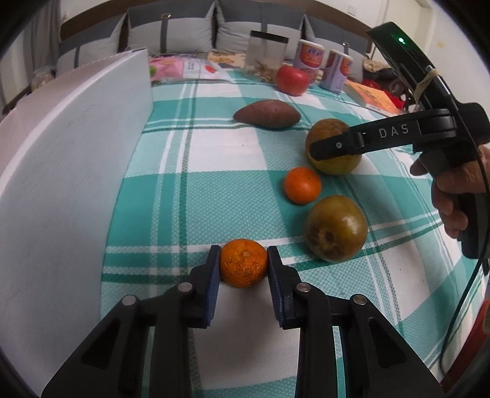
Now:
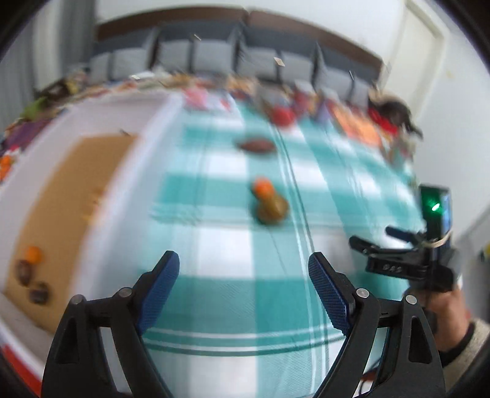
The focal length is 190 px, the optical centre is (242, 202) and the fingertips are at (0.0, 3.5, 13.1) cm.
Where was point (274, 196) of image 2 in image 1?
[322, 195]
